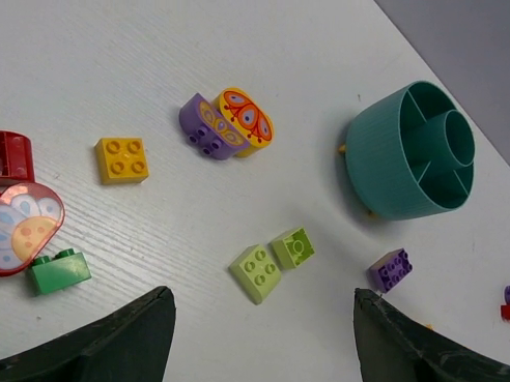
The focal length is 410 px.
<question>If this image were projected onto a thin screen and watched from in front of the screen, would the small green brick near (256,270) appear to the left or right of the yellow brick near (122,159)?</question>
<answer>Right.</answer>
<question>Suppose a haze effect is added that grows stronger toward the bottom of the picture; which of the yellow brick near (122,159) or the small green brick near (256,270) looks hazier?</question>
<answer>The small green brick.</answer>
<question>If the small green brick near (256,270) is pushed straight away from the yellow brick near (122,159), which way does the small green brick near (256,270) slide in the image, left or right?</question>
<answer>Right.</answer>
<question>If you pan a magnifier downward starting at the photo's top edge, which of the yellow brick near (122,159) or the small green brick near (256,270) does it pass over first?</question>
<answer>The yellow brick.</answer>
